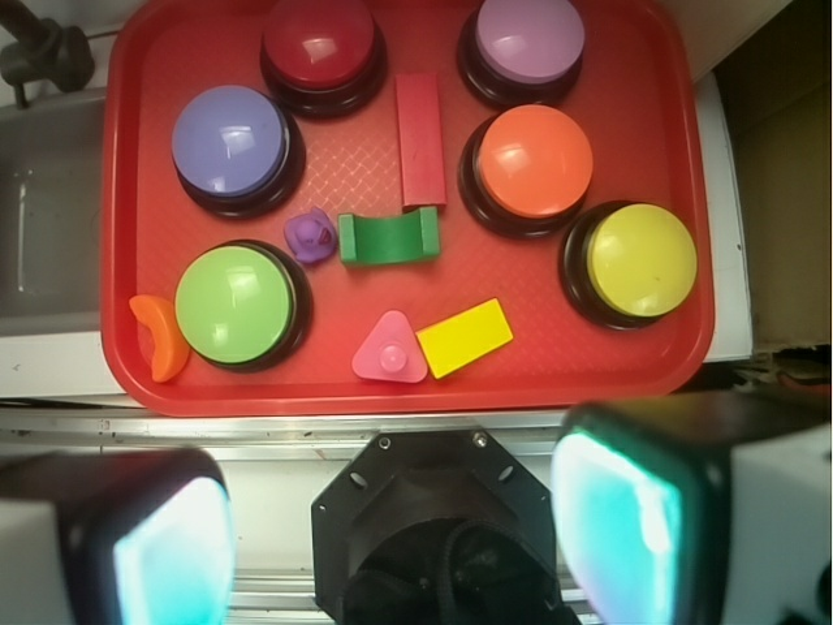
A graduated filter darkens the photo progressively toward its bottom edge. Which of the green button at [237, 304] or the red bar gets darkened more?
the green button

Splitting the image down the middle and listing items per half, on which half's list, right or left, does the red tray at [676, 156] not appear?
left

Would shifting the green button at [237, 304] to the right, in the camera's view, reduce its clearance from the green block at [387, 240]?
yes

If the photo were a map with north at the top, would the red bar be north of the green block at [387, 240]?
yes

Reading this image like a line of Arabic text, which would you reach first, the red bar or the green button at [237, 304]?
the red bar

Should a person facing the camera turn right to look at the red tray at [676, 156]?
no

